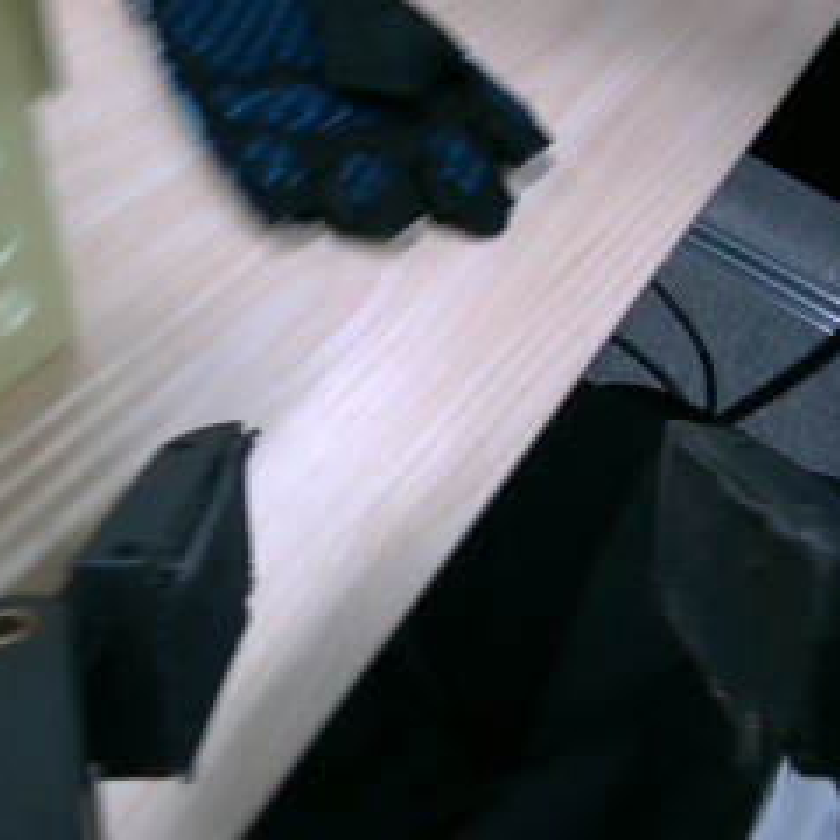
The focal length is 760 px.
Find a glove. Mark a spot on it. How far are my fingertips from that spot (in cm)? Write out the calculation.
Where the fingertips would meet: at (464, 463), depth: about 11.2 cm
Glove: at (365, 131), depth: about 19.8 cm
Ahead = object depth - fingertip depth = 19.8 - 11.2 = 8.6 cm
Right of the fingertips: about -1.8 cm
Down from the fingertips: about -8.2 cm
Total distance = sqrt(ahead^2 + right^2 + down^2) = sqrt(8.6^2 + (-1.8)^2 + (-8.2)^2) = 12.0 cm
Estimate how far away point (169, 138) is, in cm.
19.4
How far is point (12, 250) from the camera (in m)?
0.123
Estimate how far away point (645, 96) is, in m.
0.248
